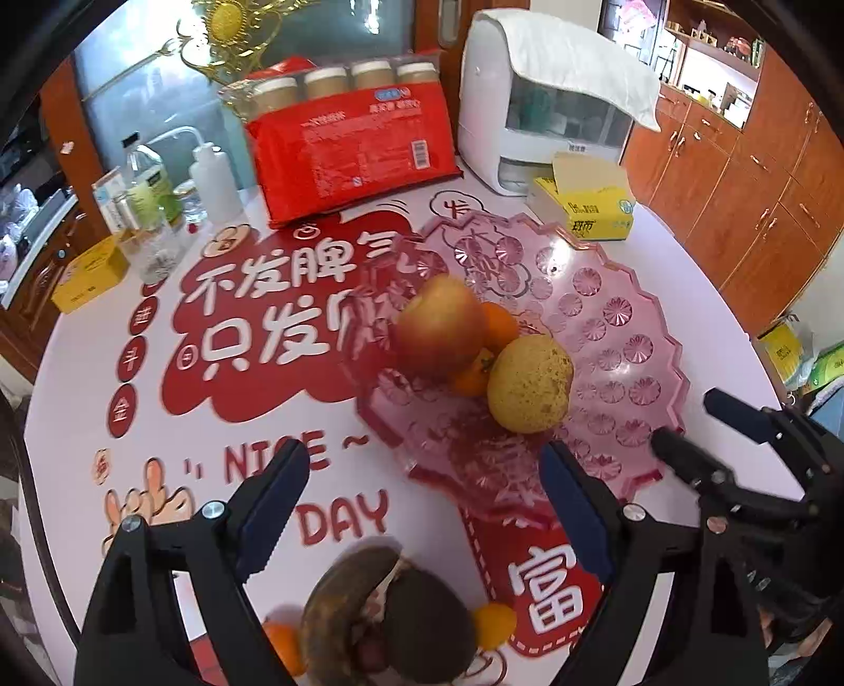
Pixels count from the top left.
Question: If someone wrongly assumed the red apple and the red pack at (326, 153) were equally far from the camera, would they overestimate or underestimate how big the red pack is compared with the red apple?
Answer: Underestimate

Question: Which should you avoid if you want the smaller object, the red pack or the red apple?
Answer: The red pack

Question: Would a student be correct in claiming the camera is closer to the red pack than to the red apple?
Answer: No

